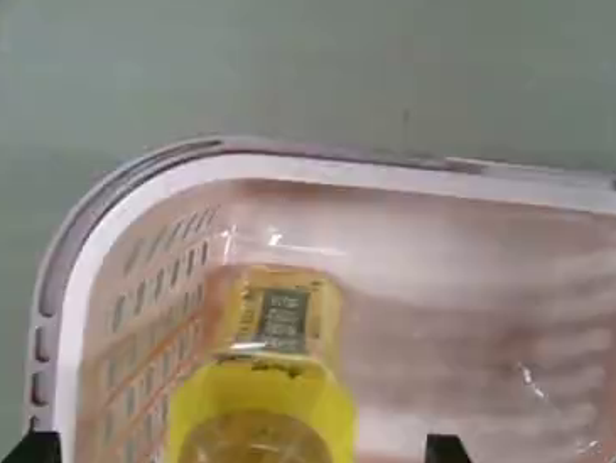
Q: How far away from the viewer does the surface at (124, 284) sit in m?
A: approx. 0.223 m
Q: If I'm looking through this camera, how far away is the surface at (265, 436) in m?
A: approx. 0.190 m
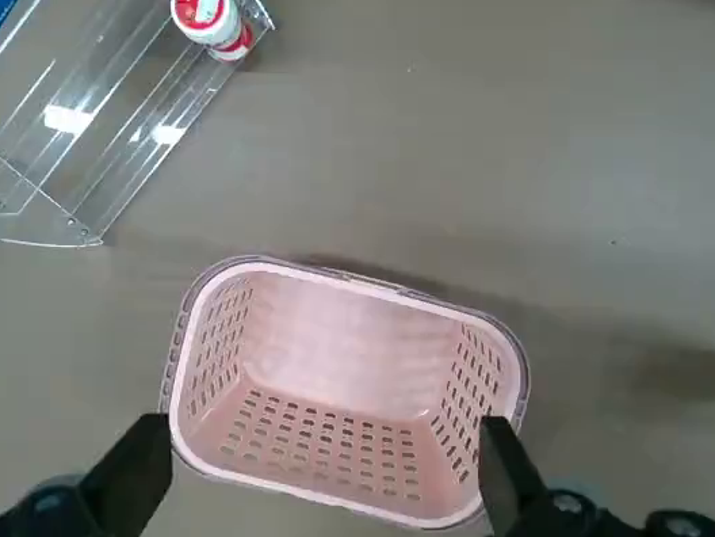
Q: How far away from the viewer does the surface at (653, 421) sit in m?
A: approx. 0.629 m
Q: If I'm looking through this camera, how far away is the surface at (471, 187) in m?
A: approx. 0.593 m
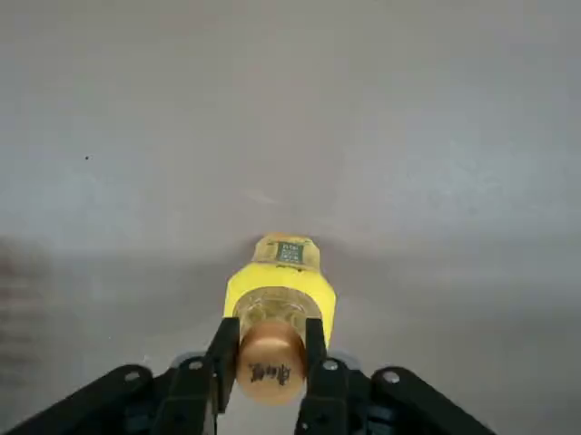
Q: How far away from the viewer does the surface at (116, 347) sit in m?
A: approx. 0.374 m
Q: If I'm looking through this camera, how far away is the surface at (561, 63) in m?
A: approx. 0.374 m
